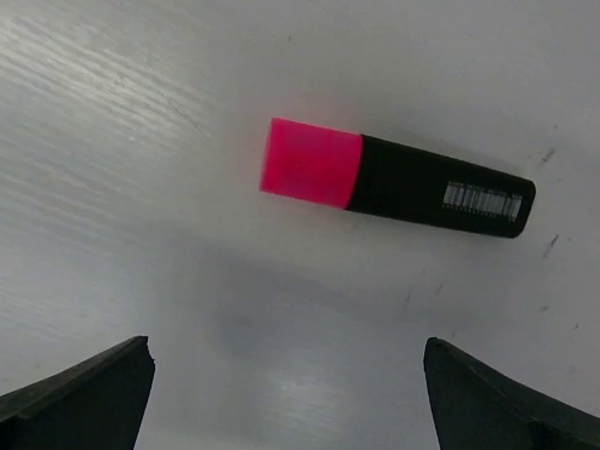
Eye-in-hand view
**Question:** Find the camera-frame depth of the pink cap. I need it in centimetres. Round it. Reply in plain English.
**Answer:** The pink cap appears at a camera distance of 16cm.

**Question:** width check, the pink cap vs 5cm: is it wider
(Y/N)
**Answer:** N

